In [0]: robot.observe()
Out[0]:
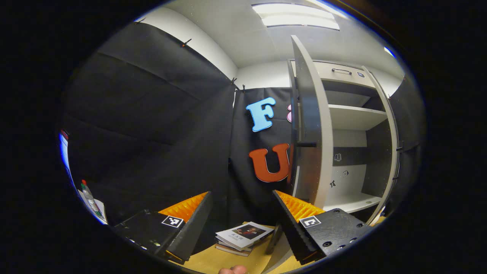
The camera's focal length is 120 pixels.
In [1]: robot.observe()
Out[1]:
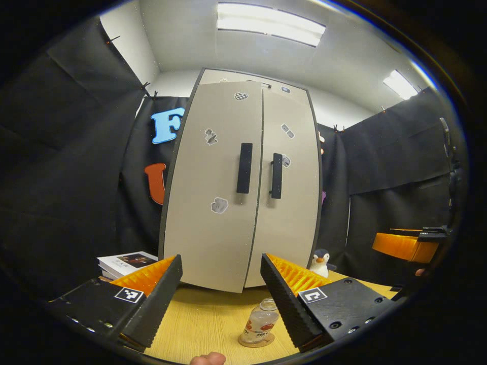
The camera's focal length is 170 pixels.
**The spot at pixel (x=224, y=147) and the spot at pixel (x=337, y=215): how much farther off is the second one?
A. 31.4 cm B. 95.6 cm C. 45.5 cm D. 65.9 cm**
D

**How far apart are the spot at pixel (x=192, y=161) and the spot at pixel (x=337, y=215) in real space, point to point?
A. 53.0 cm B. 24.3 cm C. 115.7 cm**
C

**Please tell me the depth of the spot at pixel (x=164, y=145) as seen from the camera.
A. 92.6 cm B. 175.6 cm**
A

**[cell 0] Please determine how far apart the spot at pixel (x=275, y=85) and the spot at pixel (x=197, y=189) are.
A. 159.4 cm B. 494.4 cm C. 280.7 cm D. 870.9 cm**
A

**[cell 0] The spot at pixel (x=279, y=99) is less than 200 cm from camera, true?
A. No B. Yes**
B

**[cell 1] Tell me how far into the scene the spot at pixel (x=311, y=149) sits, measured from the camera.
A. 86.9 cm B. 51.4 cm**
B

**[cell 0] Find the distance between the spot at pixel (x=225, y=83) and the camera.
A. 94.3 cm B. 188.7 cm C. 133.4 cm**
A

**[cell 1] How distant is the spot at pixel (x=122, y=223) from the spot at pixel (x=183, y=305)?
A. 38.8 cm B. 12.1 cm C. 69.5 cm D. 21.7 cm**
C

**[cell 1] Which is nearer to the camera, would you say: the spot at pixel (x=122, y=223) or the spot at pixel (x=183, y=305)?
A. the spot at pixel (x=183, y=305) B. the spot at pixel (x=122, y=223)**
A

